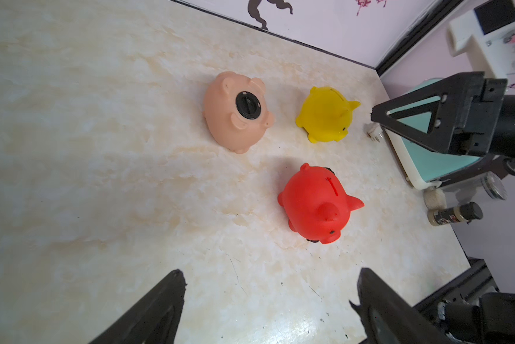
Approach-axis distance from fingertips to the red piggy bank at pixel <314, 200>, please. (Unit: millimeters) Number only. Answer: 182
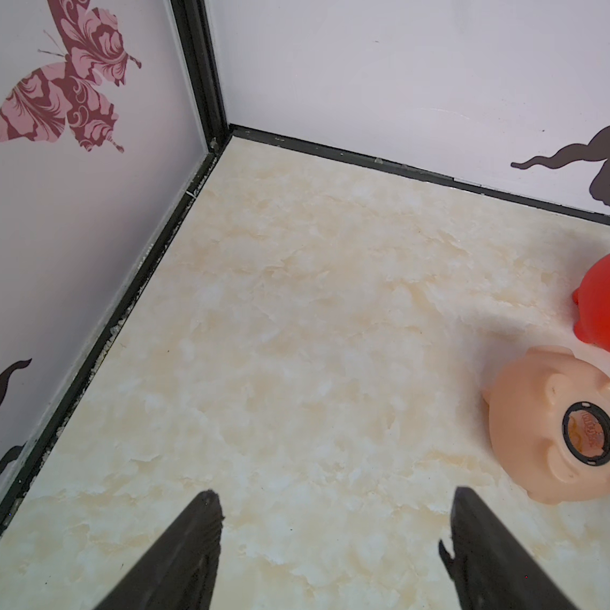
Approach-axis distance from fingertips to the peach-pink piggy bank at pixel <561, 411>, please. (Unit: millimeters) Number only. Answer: 152
